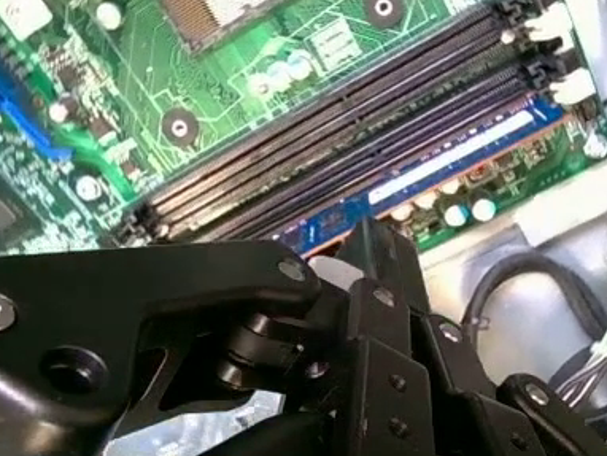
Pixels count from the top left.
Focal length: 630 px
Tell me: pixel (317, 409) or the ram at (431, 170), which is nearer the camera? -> Pixel (317, 409) sits closer.
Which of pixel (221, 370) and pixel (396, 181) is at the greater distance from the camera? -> Pixel (396, 181), by depth.
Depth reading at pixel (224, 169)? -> The depth is 21.2 cm.
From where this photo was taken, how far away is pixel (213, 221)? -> Close to 22.0 cm.
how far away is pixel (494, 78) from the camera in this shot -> About 19.6 cm from the camera.
